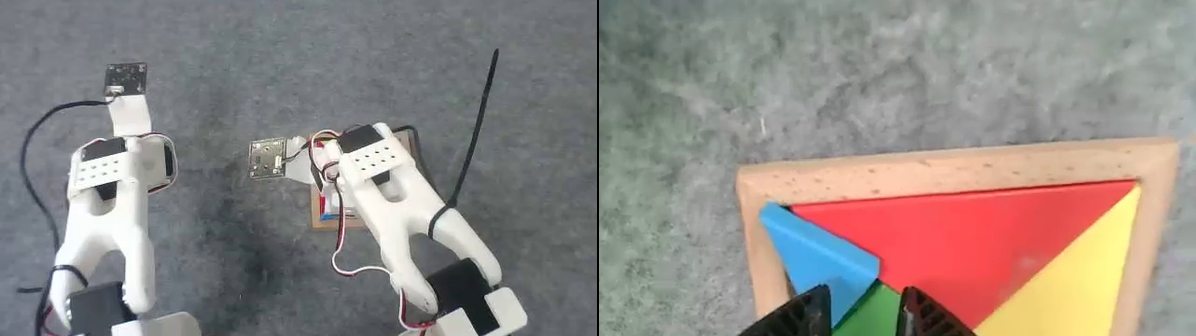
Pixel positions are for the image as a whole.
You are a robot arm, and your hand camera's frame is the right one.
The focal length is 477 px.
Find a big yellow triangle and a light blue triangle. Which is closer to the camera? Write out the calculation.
Big yellow triangle: at (1059, 334), depth ≈ 16.1 cm
Light blue triangle: at (818, 253), depth ≈ 13.6 cm
Comparison: 13.6 < 16.1
Closer to the camera: light blue triangle
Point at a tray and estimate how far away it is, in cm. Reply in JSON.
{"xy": [943, 168], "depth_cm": 13.5}
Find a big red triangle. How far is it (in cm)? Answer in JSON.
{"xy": [964, 249], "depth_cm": 14.5}
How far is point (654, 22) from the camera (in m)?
0.12
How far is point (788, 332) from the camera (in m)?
0.11
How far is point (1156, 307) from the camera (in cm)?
17.5
